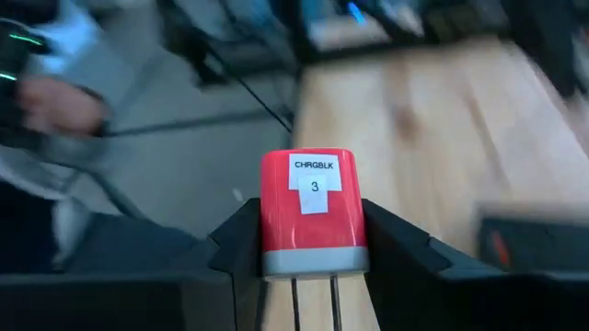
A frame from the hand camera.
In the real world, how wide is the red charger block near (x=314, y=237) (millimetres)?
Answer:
31 millimetres.
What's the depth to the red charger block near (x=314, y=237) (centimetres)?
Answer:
8.6 centimetres.
